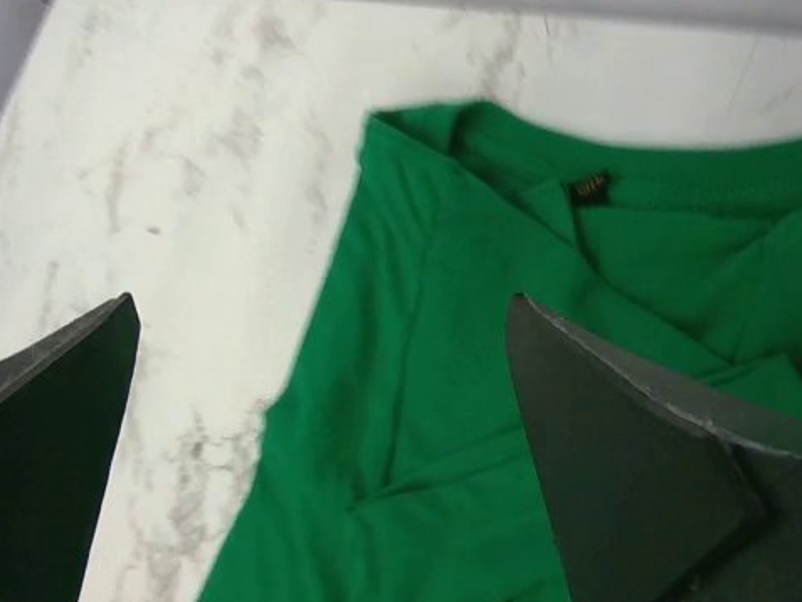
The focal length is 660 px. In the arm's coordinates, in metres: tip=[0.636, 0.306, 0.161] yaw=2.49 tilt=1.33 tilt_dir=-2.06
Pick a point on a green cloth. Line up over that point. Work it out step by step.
Green cloth: pixel (392, 510)
Spot straight below the gripper: (518, 394)
Offset right in the picture ≈ -0.055 m
Offset up in the picture ≈ -0.040 m
Picture right, in the arm's axes = (cos(yaw), sin(yaw)) = (cos(2.49), sin(2.49)) = (-0.795, 0.606)
Picture up, in the arm's axes = (-sin(yaw), cos(yaw)) = (-0.606, -0.795)
Move = offset right · picture right + offset up · picture up = -0.055 · (-0.795, 0.606) + (-0.040) · (-0.606, -0.795) = (0.068, -0.002) m
Target = tip + move = (0.636, 0.306) + (0.068, -0.002) = (0.704, 0.304) m
Length of the move = √(0.068² + (-0.002)²) = 0.068 m
Lined up before moving (within 0.02 m)? 0.068 ≥ 0.02, so no
